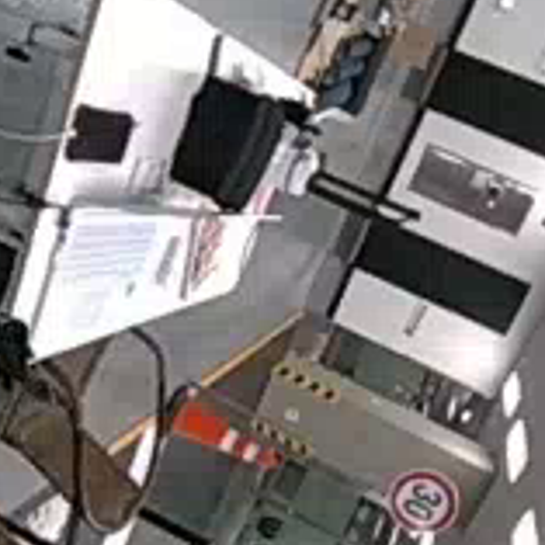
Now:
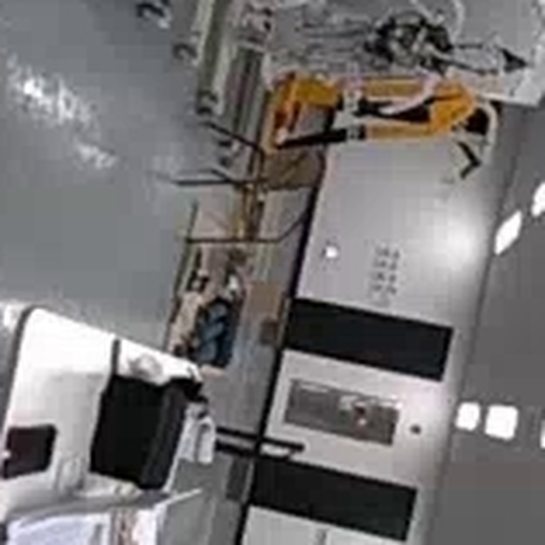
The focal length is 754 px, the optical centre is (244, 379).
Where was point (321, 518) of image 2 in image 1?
[423, 294]
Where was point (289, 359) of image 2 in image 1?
[430, 120]
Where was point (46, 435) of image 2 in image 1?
[122, 124]
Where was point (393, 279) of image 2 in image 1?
out of view
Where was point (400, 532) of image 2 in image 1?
[502, 325]
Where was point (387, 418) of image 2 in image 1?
[518, 204]
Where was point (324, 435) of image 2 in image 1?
[447, 210]
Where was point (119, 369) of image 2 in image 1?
[218, 71]
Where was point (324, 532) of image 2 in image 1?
[423, 309]
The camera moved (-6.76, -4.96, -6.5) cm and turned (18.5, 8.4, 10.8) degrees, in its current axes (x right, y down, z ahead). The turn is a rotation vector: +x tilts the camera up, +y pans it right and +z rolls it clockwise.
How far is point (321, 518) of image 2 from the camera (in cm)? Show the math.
Match in image 1: (423, 294)
Lens distortion: small
With the camera's turn undone = (423, 294) rotated by (-18.5, -8.4, -10.8) degrees = (315, 517)
Disparity in x = 315 - 321 = -6 px, too small to triangulate
Depth by eye: about 1006.2 cm
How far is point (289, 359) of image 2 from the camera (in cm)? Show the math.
Match in image 1: (430, 120)
Lens distortion: small
With the camera's turn undone = (430, 120) rotated by (-18.5, -8.4, -10.8) degrees = (283, 357)
Disparity in x = 283 - 289 = -6 px, too small to triangulate
Depth by eye: about 1010.9 cm
